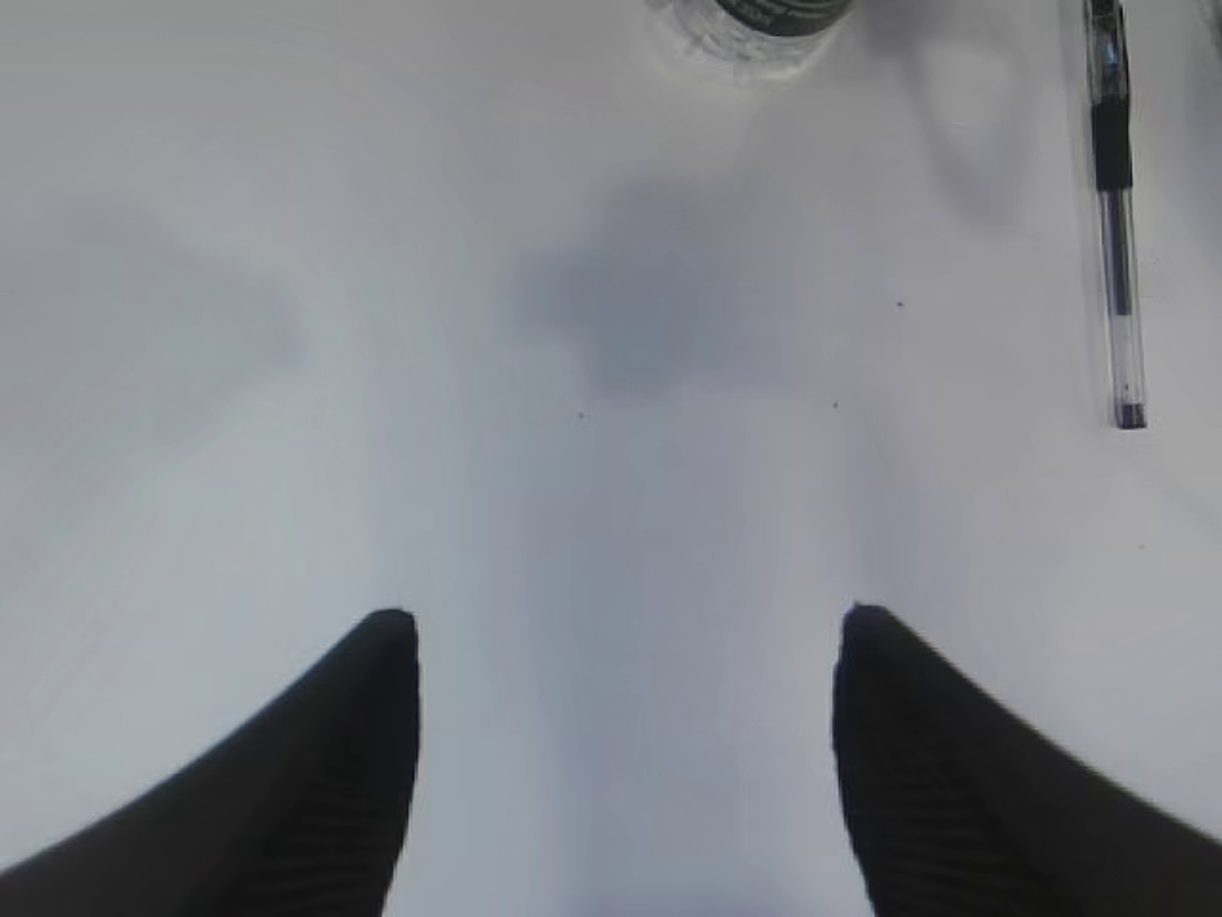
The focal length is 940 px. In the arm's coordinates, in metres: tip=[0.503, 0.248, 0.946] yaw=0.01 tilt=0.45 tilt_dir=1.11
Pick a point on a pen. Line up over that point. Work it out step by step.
Pen: at (1121, 295)
Going straight down, the gripper lands at: (503, 548)
Error right in the picture ≈ 0.215 m
Error up in the picture ≈ 0.086 m
Picture right, in the arm's axes = (cos(yaw), sin(yaw)) = (cos(0.01), sin(0.01)) = (1.000, 0.010)
Picture up, in the arm's axes = (-sin(yaw), cos(yaw)) = (-0.010, 1.000)
Move = error right × picture right + error up × picture up = 0.215 × (1.000, 0.010) + 0.086 × (-0.010, 1.000) = (0.214, 0.088) m
Target = tip + move = (0.503, 0.248) + (0.214, 0.088) = (0.717, 0.336) m
Length of the move = √(0.214² + 0.088²) = 0.231 m
Already lined up (within 0.02 m)? 0.231 ≥ 0.02, so no
